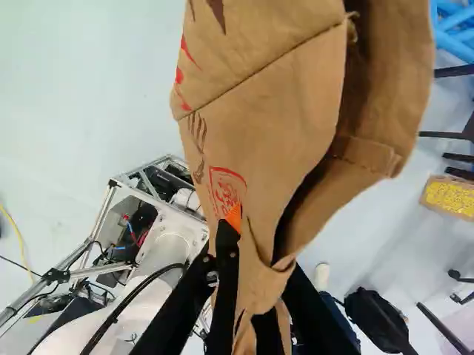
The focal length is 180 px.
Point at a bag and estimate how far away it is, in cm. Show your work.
Position in the image: (378, 318)
Opposite edges: (365, 333), (393, 306)
Apparent span = sqrt((393 - 365)^2 + (333 - 306)^2) = 39 px
Physical span ≈ 30.0 cm
Depth = focal length * physical span / apparent span = 180 * 30.0 / 39 = 138.5 cm
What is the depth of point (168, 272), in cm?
47.2
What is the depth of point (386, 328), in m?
1.210
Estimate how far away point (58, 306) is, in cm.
115.8
